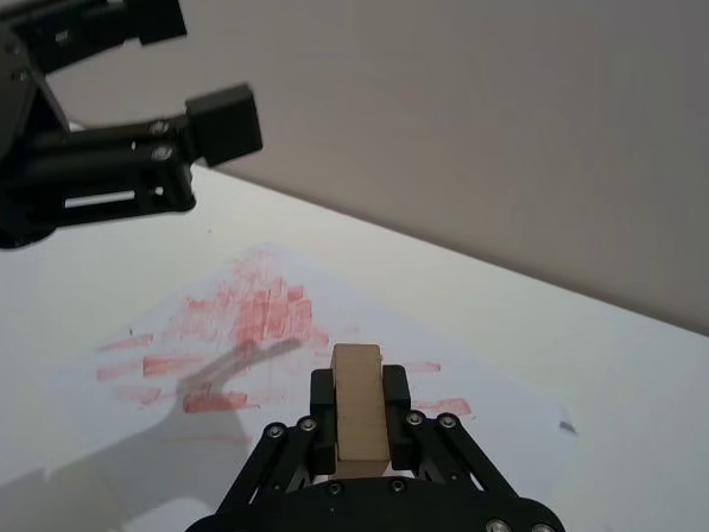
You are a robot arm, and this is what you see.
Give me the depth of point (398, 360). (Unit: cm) Its depth is about 31.6 centimeters.
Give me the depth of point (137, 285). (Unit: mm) Maybe 386 millimeters.
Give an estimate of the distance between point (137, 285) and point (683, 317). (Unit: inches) Estimated: 16.4 inches.
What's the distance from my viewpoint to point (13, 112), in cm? About 12.8 centimeters.
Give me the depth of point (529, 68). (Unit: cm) Around 30.5 centimeters.
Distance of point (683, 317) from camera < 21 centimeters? no
